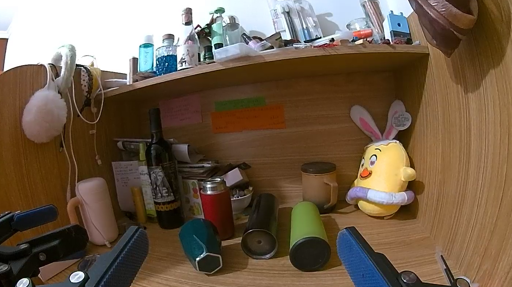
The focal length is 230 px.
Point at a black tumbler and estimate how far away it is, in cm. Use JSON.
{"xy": [259, 239], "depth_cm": 37.8}
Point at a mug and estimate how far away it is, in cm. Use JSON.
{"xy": [319, 176], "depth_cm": 50.1}
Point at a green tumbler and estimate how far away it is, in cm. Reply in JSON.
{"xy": [309, 245], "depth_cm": 31.2}
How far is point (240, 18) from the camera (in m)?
0.57
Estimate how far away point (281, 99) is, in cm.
57.7
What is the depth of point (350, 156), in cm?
55.8
